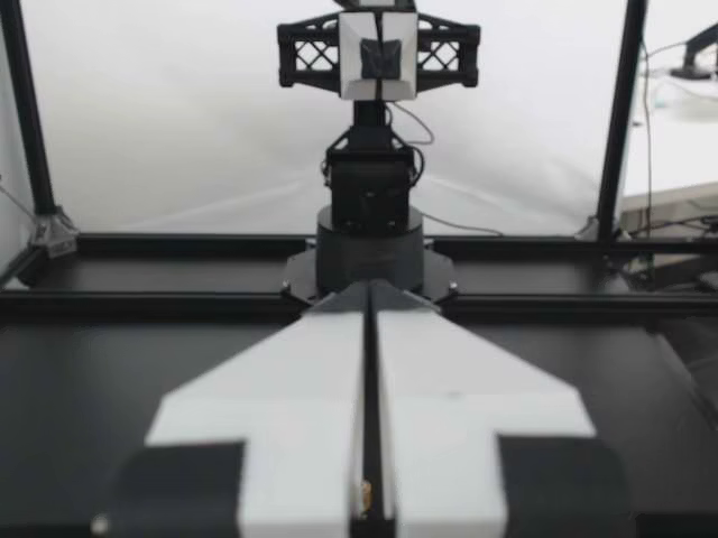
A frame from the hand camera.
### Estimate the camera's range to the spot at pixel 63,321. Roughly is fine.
767 millimetres, roughly.

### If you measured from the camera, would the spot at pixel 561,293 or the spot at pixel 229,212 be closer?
Looks like the spot at pixel 561,293.

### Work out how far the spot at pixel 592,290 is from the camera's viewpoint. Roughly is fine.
It's roughly 832 millimetres from the lens.

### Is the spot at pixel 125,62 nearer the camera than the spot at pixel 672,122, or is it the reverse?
Closer: the spot at pixel 125,62

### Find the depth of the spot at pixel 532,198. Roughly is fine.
Close to 966 millimetres.

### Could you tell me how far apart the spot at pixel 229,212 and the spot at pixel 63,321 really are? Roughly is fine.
Around 277 millimetres.

